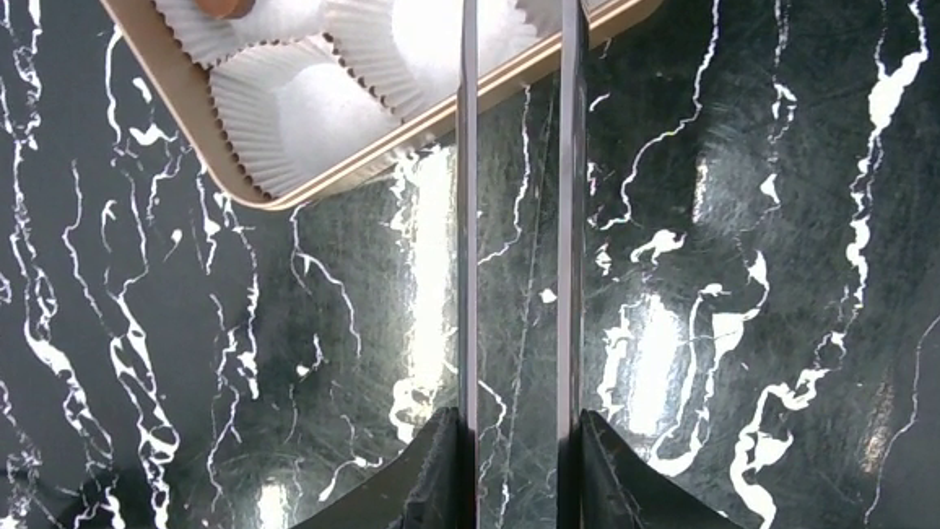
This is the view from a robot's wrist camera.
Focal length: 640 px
fingertip-to-paper cup at <295, 114> distance: 7.8 inches
the tan box at <179, 78> distance (gripper tips): 7.8 inches
